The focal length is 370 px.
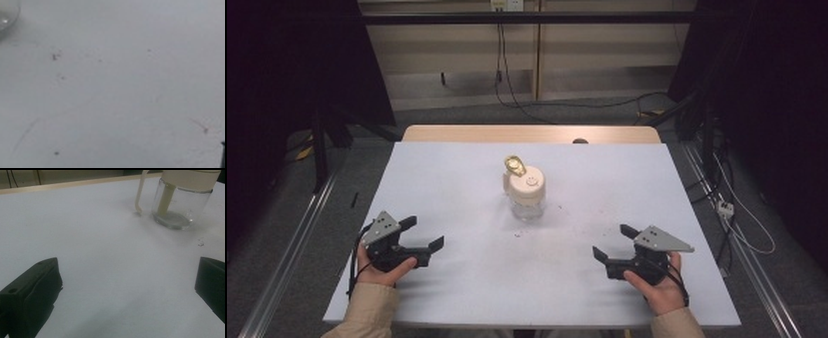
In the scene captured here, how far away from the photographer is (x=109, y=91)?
0.723ft

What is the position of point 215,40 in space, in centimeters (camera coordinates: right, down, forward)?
(6.8, -2.9, 28.0)

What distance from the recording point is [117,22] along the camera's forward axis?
291 mm

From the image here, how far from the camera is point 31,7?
30.4cm

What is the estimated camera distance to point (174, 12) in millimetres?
312

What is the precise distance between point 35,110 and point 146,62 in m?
0.084

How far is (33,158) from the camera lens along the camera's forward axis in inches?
6.78

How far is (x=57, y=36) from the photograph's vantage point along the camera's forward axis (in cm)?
26.8

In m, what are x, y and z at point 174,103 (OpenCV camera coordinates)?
(0.032, 0.011, 0.217)

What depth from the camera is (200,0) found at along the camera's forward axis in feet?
1.091

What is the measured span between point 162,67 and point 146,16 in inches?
2.79

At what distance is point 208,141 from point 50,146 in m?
0.077

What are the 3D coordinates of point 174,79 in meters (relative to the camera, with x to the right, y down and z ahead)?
(0.035, -0.002, 0.235)

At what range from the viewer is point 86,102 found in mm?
211

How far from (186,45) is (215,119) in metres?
0.076

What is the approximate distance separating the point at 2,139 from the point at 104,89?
68 mm

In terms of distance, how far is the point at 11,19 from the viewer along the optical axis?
0.256 m
